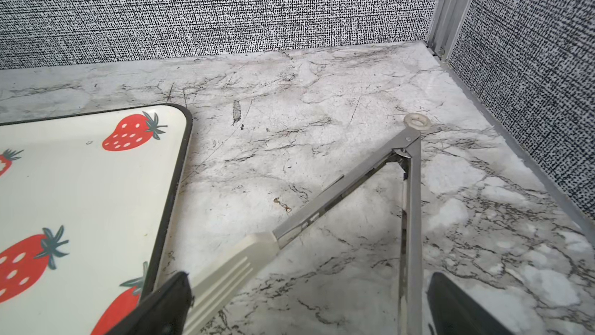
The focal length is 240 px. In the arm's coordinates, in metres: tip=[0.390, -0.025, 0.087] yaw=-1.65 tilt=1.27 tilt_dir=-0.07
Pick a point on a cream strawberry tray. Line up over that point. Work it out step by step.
Cream strawberry tray: at (79, 178)
Spot straight below the gripper: (313, 333)
Error right in the image ≈ -0.222 m
Error up in the image ≈ 0.118 m
Image right, in the arm's axes = (cos(yaw), sin(yaw)) = (cos(-1.65), sin(-1.65)) = (-0.079, -0.997)
Image up, in the arm's axes = (-sin(yaw), cos(yaw)) = (0.997, -0.079)
Move = error right × image right + error up × image up = -0.222 × (-0.079, -0.997) + 0.118 × (0.997, -0.079) = (0.135, 0.212) m
Target = tip + move = (0.390, -0.025) + (0.135, 0.212) = (0.525, 0.187) m
Distance to move = √(0.135² + 0.212²) = 0.251 m
Lined up already (within 0.02 m)? 0.251 ≥ 0.02, so no
